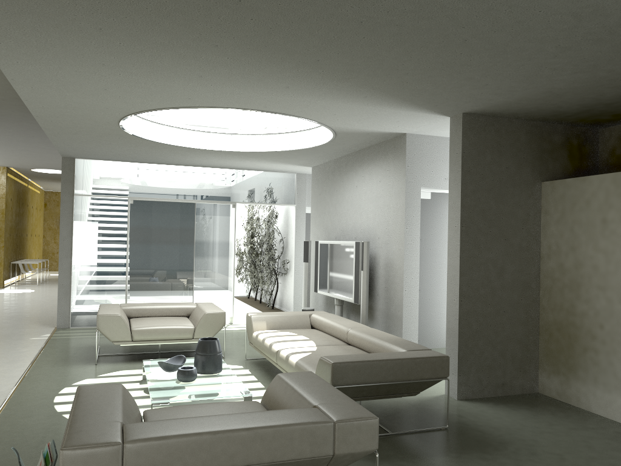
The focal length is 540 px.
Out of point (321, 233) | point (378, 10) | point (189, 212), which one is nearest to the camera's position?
point (378, 10)

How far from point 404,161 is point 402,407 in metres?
2.70

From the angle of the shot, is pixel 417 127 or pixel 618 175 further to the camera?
pixel 417 127

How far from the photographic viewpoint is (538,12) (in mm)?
2870

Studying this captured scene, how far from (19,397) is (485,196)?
4670 mm

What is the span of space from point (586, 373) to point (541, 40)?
3071mm

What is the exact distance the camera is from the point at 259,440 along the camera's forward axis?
250 centimetres

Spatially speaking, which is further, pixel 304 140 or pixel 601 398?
pixel 304 140

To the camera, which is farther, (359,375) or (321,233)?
(321,233)

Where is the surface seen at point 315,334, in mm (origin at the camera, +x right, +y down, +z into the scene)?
(57, 1121, 5969)

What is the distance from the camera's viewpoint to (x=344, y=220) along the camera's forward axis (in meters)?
7.67

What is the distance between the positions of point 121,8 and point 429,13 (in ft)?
5.50

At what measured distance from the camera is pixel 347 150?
7.28 meters

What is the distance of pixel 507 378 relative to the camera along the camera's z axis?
5.23m

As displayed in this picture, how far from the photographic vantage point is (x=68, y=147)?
7.60 m

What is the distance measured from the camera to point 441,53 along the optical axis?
3.52m

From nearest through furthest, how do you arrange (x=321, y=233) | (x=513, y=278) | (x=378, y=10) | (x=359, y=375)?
1. (x=378, y=10)
2. (x=359, y=375)
3. (x=513, y=278)
4. (x=321, y=233)

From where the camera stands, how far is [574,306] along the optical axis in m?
4.97

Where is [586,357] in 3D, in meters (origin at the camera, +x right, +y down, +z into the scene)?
(2.47, 1.11, 4.82)

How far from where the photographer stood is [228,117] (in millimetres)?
6689

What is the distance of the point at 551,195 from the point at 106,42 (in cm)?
417

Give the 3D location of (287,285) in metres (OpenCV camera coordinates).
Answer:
(-0.43, 0.99, 10.12)

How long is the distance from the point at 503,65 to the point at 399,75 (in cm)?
73
